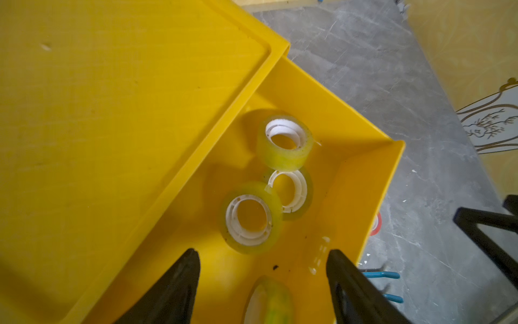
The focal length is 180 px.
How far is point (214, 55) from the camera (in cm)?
11.1
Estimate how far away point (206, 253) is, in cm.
14.5
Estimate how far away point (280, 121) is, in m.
0.162
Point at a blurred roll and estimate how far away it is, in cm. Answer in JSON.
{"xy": [269, 299], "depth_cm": 12.7}
